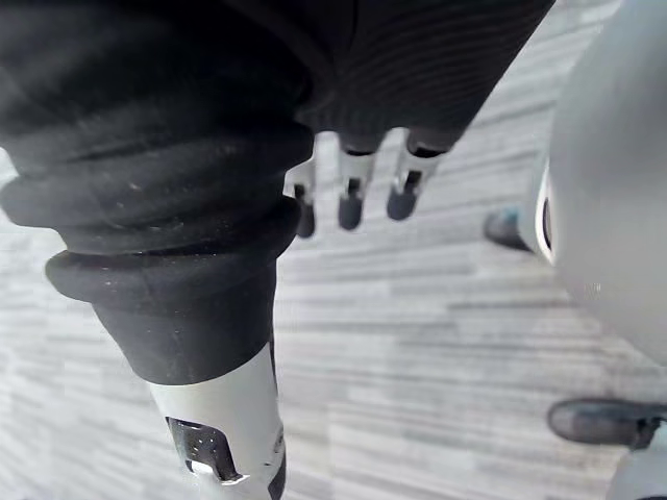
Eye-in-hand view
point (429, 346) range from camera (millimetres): 597
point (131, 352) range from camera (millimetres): 62
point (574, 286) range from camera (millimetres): 174
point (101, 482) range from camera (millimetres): 1132
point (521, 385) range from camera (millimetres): 524
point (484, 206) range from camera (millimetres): 556
